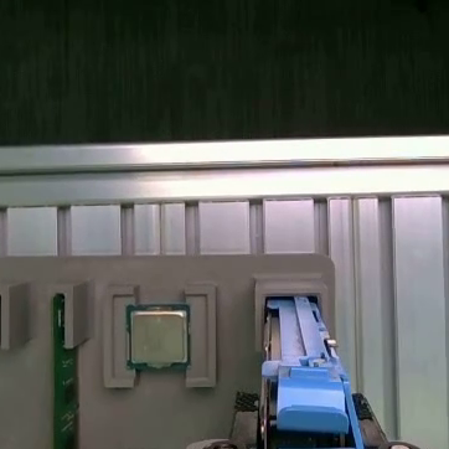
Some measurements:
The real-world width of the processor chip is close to 33 mm.
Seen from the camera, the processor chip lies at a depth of 279 mm.
